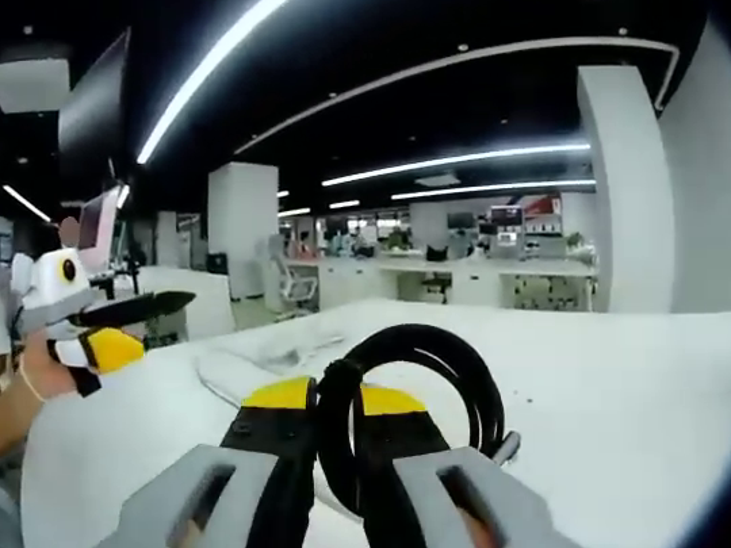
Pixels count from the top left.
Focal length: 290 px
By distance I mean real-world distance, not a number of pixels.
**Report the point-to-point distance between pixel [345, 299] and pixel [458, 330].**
2.40 metres

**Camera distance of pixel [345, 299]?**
3.08 metres

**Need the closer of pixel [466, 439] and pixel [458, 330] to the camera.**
pixel [466, 439]

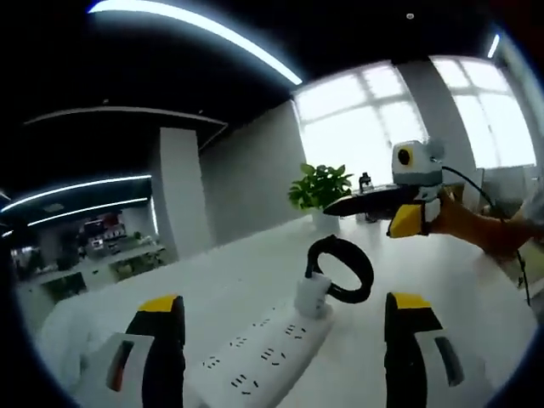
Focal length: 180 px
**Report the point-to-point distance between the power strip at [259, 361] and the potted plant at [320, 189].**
0.81 metres

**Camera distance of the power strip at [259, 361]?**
0.13 metres

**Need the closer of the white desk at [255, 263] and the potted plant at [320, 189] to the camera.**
the white desk

